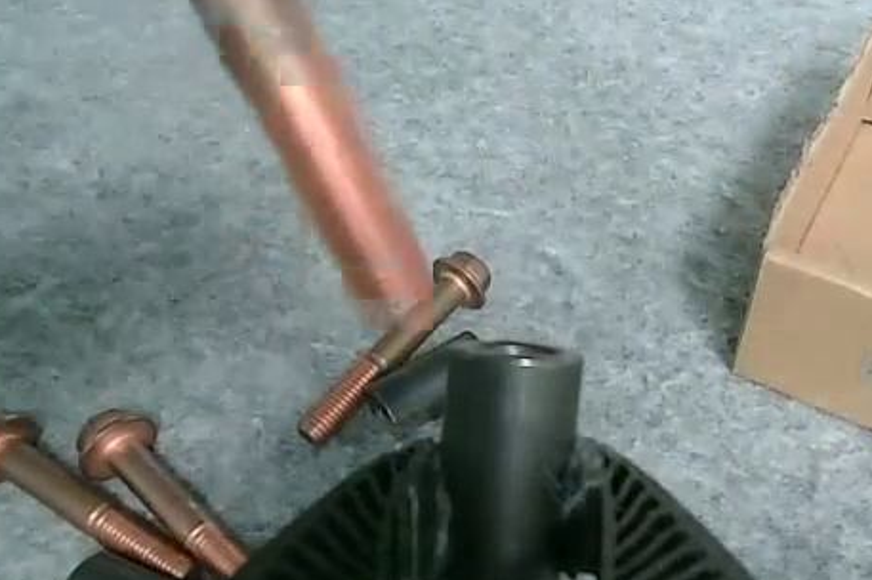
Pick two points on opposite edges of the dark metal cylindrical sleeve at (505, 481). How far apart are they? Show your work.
True size ≈ 1.6 cm
Edge pixels: (442, 474), (556, 487)
Size in the image = √((556 − 442)² + (487 − 474)²) = 115 px
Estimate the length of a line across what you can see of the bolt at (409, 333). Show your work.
True size ≈ 7.3 cm
Edge pixels: (305, 437), (481, 262)
Size in the image = √((481 − 305)² + (437 − 262)²) = 248 px
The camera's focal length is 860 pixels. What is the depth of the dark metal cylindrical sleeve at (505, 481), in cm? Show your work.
Distance = focal length × true size / size in the image = 860 × 1.6 / 115 = 12.0 cm
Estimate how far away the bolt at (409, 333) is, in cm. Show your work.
Distance = focal length × true size / size in the image = 860 × 7.3 / 248 = 25.3 cm
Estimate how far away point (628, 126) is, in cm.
33.9
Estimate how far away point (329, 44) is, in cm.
37.4
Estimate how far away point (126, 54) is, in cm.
36.3
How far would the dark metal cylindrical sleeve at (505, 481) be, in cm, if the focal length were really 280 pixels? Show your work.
Distance = focal length × true size / size in the image = 280 × 1.6 / 115 = 3.9 cm
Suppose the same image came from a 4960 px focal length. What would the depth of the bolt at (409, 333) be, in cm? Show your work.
Distance = focal length × true size / size in the image = 4960 × 7.3 / 248 = 146.0 cm
